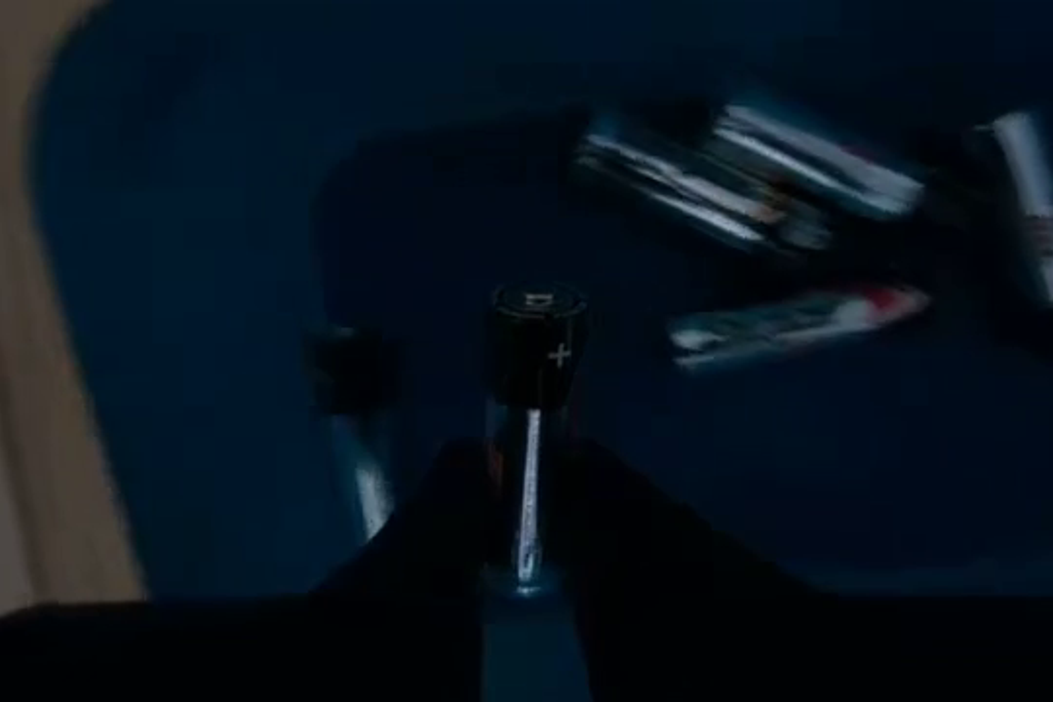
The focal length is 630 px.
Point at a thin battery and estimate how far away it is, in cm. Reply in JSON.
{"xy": [722, 340], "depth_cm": 12.1}
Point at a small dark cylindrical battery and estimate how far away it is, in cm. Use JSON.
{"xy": [535, 322], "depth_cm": 8.1}
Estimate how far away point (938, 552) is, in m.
0.135
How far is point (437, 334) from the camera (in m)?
0.129
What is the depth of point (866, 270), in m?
0.123
